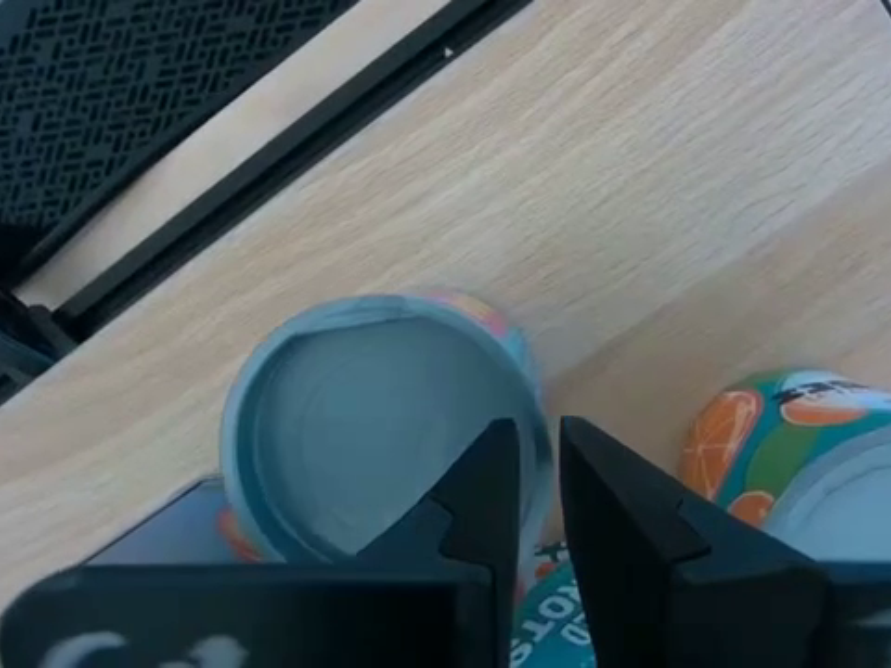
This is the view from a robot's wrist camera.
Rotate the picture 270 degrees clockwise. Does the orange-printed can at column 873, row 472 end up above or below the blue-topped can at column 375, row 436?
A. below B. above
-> B.
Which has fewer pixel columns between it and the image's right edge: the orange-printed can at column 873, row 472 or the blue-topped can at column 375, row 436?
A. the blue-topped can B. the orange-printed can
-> B.
